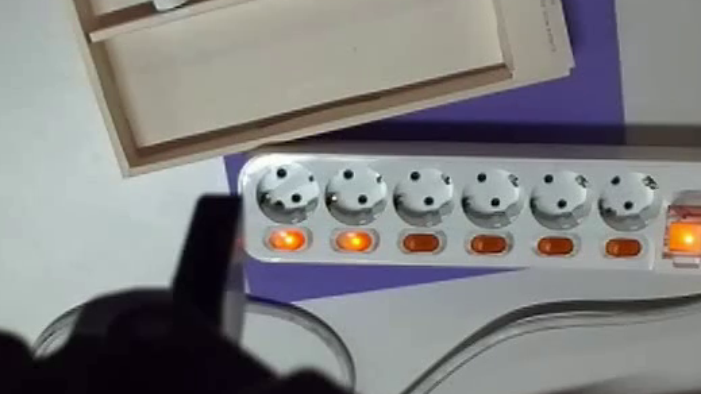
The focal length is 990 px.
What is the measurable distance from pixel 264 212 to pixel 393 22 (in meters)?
0.143

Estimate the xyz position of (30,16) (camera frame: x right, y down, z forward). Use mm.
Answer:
(-198, -112, 602)

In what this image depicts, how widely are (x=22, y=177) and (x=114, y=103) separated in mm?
84

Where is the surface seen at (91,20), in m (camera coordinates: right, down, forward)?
(-0.159, -0.108, 0.598)

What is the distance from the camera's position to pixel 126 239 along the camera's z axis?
25.79 inches

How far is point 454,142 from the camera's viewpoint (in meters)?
0.636

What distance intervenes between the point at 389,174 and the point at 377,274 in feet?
0.288

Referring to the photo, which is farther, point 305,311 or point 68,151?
point 305,311

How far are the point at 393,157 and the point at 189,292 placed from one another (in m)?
0.476

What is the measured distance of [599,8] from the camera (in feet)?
2.000

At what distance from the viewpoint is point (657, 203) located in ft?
2.022

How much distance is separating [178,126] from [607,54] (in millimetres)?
274

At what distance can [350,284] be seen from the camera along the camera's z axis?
66.8cm

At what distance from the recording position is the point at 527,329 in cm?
68.1

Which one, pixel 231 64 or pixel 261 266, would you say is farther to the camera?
pixel 261 266

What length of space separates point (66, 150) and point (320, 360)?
0.728 ft

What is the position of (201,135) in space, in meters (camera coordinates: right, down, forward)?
(-0.095, -0.040, 0.628)

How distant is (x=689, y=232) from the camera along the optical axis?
619 millimetres

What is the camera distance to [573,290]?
67.4cm

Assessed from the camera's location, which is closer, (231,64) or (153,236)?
(231,64)

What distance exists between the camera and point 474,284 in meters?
0.671
